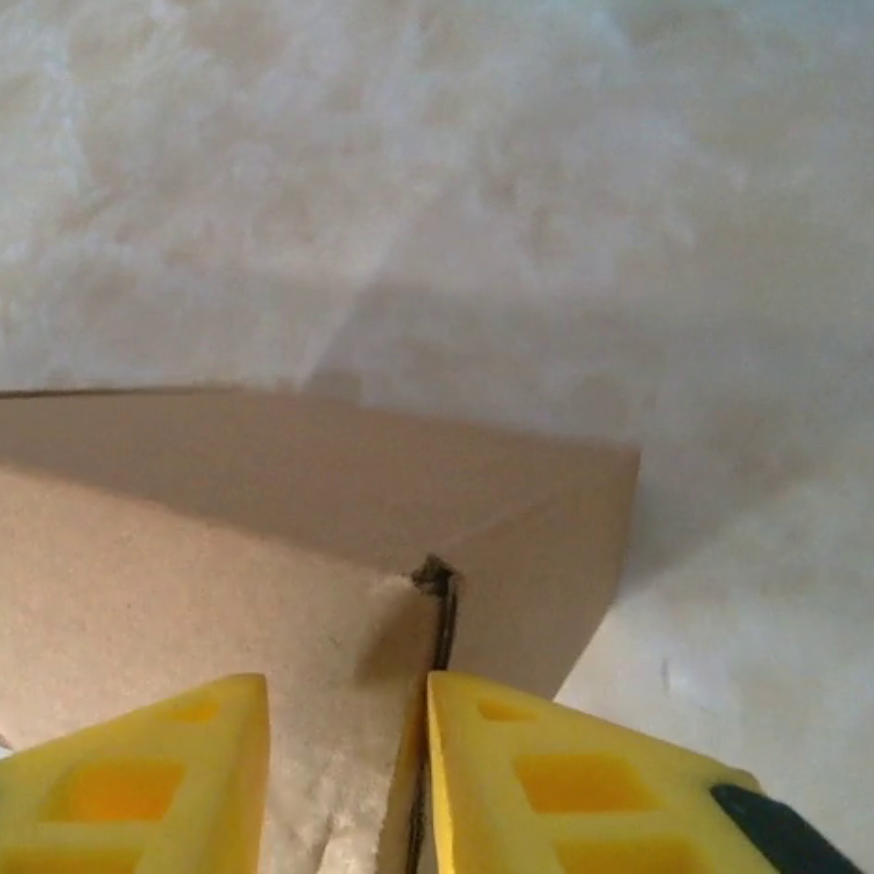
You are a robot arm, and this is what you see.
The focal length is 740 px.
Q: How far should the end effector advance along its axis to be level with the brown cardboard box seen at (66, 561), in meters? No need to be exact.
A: 0.03 m
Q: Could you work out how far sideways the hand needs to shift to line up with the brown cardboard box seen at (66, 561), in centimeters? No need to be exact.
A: Left by 5 cm
